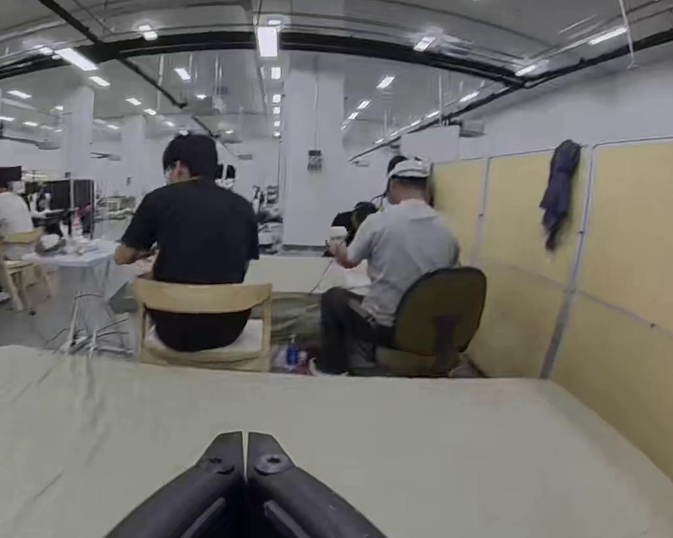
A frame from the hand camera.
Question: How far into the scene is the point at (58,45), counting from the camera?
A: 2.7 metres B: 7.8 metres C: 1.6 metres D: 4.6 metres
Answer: D: 4.6 metres

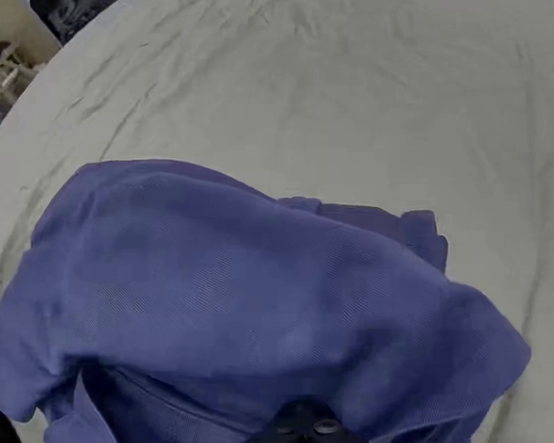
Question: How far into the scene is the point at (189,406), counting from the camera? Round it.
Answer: 0.1 metres

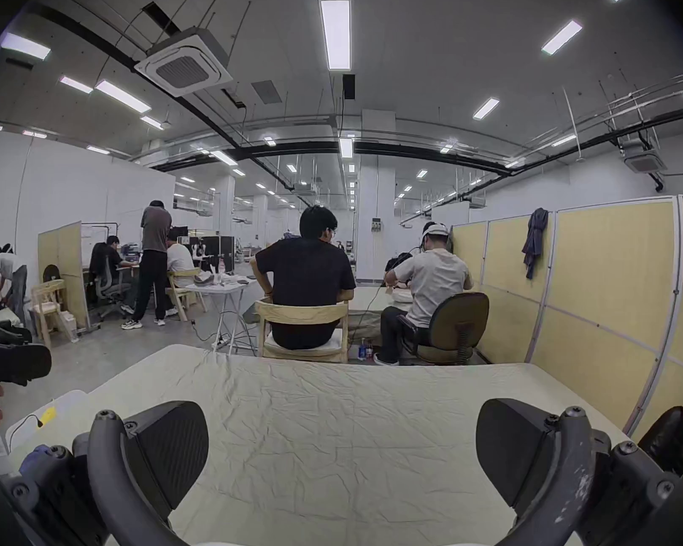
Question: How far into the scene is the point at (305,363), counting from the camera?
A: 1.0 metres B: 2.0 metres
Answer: A: 1.0 metres

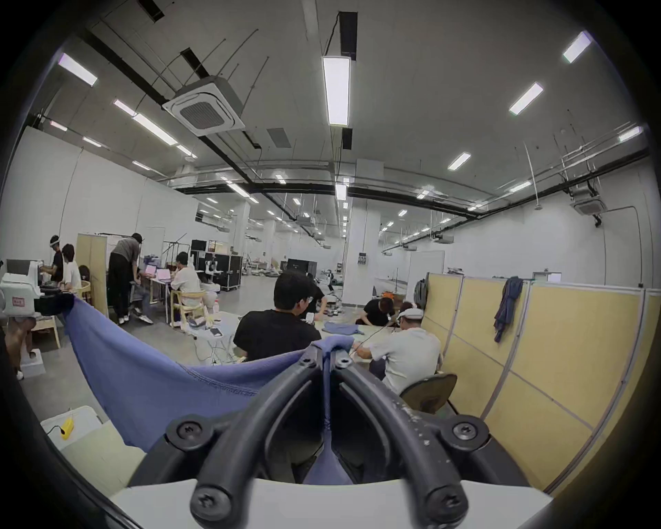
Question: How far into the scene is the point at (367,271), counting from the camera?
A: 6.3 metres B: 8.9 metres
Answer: A: 6.3 metres

